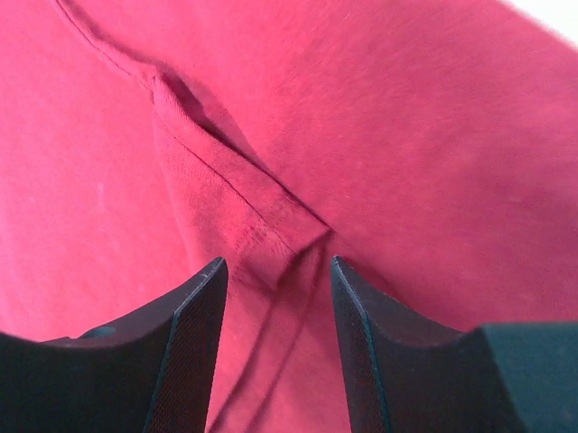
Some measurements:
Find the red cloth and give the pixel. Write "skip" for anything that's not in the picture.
x=406, y=135
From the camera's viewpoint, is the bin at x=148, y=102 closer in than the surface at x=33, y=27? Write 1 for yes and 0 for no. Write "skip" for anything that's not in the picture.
skip
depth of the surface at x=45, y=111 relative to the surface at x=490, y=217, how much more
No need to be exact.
86 mm behind.
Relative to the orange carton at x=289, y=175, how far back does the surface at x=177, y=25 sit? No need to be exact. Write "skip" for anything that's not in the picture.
skip
